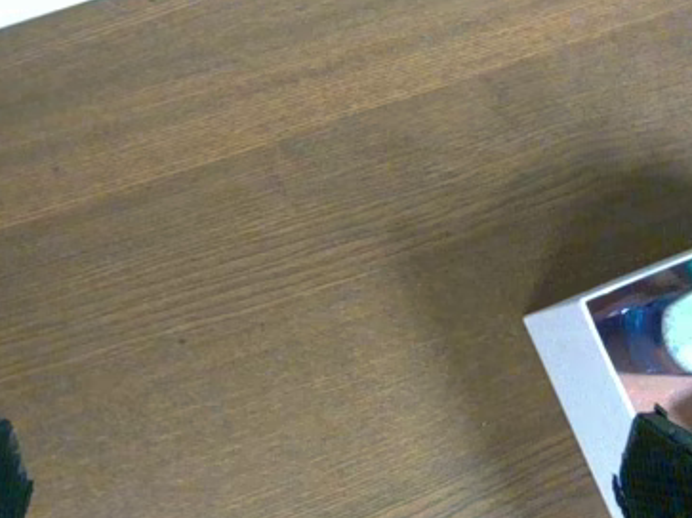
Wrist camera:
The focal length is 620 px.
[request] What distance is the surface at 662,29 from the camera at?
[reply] The range from the camera to the surface at 662,29 is 43.1 centimeters.
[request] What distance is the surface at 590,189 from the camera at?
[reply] The range from the camera to the surface at 590,189 is 40.8 centimeters.
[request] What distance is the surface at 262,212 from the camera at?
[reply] The range from the camera to the surface at 262,212 is 40.3 centimeters.
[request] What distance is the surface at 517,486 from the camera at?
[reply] The range from the camera to the surface at 517,486 is 37.3 centimeters.
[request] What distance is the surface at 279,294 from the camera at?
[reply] The range from the camera to the surface at 279,294 is 39.3 centimeters.
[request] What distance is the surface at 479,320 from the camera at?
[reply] The range from the camera to the surface at 479,320 is 39.1 centimeters.
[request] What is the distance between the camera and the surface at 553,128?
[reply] Along the camera's viewing axis, the surface at 553,128 is 41.6 centimeters out.
